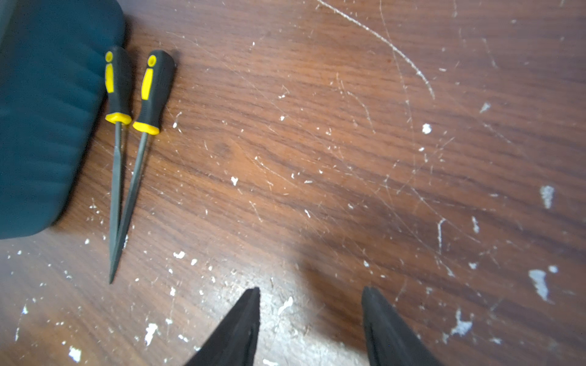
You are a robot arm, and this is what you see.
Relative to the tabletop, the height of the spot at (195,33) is 0 centimetres.
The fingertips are 3 centimetres off the tabletop.
